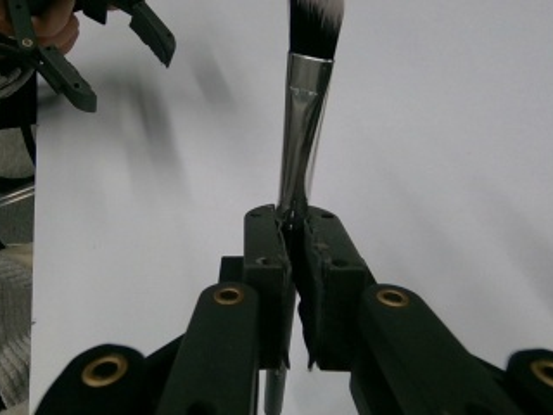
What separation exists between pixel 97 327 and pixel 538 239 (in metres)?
0.26

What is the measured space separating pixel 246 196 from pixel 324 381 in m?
0.13

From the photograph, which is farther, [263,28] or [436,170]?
[263,28]

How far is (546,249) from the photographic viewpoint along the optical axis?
0.680ft

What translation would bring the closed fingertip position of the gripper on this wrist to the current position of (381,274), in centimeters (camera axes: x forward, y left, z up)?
(10.0, -5.7, -3.0)

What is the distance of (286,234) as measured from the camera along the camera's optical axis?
0.10 meters

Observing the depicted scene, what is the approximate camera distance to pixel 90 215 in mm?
270

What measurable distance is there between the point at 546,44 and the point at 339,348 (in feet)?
1.08

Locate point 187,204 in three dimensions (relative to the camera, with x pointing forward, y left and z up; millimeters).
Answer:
(262, 63, 2)

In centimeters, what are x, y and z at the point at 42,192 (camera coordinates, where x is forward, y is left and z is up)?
(29.1, 19.0, 1.2)

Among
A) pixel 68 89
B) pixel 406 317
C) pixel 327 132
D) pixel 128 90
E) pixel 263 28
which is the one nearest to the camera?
pixel 406 317

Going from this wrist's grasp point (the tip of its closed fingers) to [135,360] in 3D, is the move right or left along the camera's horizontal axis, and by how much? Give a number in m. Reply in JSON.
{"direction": "left", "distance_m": 0.023}

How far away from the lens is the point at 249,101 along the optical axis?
0.32 metres

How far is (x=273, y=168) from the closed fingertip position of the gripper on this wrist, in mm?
159

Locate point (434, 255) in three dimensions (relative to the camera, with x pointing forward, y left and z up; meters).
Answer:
(0.214, -0.087, -0.026)

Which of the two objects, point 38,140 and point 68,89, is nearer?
point 68,89

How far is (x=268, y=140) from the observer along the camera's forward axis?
0.28m

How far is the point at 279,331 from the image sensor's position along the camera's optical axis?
0.08 meters

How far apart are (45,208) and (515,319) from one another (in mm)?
315

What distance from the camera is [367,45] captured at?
1.089 ft

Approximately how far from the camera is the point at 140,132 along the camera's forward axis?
12.41 inches

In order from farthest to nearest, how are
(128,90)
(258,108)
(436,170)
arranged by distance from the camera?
(128,90), (258,108), (436,170)

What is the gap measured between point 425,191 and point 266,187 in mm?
101

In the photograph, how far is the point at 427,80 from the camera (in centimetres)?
29.5

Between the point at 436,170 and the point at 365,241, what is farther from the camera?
the point at 436,170

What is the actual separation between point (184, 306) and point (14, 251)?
27.7cm

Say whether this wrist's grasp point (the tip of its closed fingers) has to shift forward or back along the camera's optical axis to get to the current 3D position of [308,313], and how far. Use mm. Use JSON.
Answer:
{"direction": "back", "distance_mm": 31}
